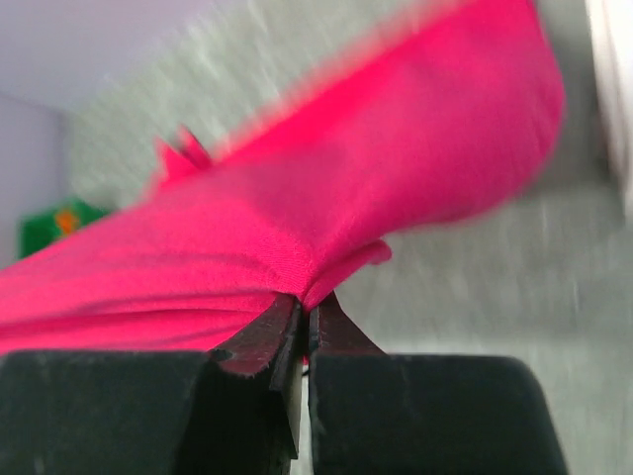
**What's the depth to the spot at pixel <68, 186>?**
Approximately 77.0 centimetres

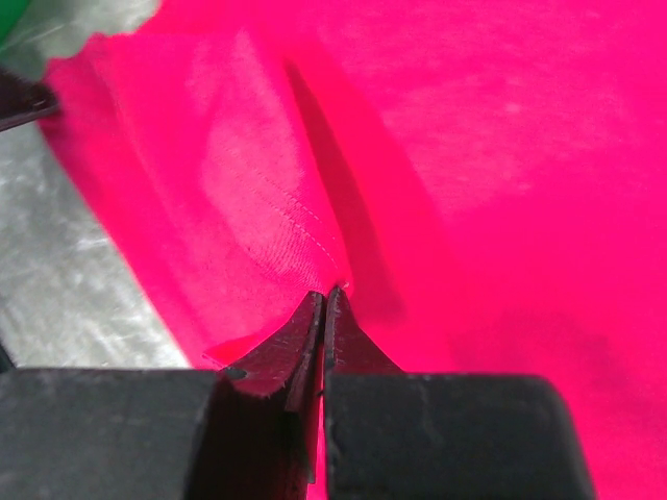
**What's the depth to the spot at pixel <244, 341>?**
Approximately 22.9 centimetres

